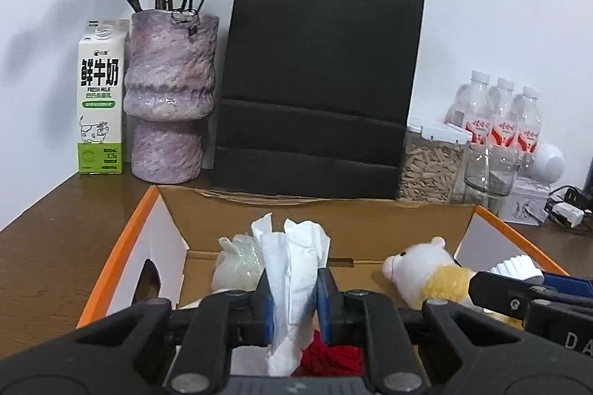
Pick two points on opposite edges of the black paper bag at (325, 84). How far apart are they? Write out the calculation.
Physical span: about 25.0 cm
Endpoints: (222, 70), (411, 96)
Span in pixels = sqrt((411 - 222)^2 + (96 - 70)^2) = 191 px
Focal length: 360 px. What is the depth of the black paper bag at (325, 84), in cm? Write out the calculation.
Distance from the camera = focal length * physical span / span in pixels = 360 * 25.0 / 191 = 47.1 cm
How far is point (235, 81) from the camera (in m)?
0.448
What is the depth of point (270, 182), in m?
0.490
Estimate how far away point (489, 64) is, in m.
0.558
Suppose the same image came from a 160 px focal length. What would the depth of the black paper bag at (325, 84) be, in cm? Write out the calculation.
Distance from the camera = focal length * physical span / span in pixels = 160 * 25.0 / 191 = 20.9 cm
